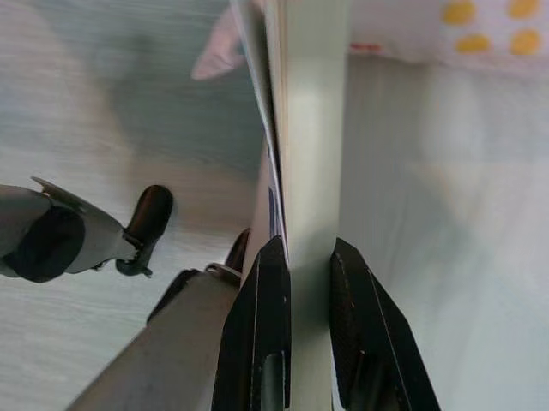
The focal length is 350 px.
Compute the depth of pixel [174, 187] in camera coordinates. I need it in centimeters. Roughly is fine. Answer: About 66 centimeters from the camera.
Need depth of pixel [36, 342] from the camera. I need it in centimeters. Roughly is fine. Answer: Pixel [36, 342] sits about 69 centimeters away.
So is pixel [320, 44] further from the camera than 10 centimeters, would you say? Answer: no
Range to pixel [105, 155]? I need it in centimeters. Roughly is fine. Answer: It's about 67 centimeters away.
